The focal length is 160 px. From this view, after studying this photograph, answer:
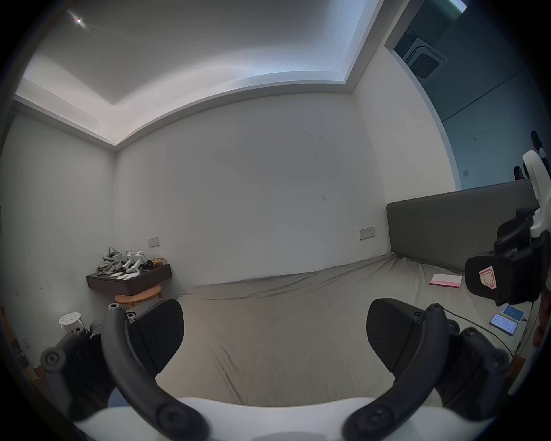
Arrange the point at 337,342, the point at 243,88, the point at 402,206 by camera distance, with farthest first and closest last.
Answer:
the point at 243,88 → the point at 402,206 → the point at 337,342

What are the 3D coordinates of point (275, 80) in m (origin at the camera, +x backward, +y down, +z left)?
(-1.335, -1.534, -0.003)

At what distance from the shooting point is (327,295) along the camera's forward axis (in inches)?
36.16

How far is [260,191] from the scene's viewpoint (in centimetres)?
142.7

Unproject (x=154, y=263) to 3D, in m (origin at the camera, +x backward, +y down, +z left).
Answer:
(-1.303, 0.417, 1.206)

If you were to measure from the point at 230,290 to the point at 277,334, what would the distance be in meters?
0.724

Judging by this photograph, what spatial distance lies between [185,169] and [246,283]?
1.260 m

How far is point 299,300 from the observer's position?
93.4 cm

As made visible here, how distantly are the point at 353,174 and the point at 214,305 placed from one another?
162.4cm

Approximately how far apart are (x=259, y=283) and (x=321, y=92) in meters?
2.094

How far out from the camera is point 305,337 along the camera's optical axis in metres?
0.577

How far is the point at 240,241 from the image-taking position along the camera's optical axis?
4.681 feet

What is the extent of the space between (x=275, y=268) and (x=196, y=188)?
41.90 inches

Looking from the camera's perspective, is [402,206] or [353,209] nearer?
[402,206]

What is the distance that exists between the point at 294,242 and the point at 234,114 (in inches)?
56.11

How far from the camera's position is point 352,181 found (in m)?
1.417

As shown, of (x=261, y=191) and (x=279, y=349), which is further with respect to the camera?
(x=261, y=191)

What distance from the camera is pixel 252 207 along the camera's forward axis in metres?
1.427

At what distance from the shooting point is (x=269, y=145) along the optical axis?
1.429 meters

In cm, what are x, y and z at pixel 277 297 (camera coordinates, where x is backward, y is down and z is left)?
(-101.1, 51.1, -1.5)

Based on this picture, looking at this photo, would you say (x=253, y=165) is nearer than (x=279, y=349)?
No

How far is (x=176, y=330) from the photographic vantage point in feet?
0.228

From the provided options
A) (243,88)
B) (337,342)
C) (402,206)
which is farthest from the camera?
(243,88)
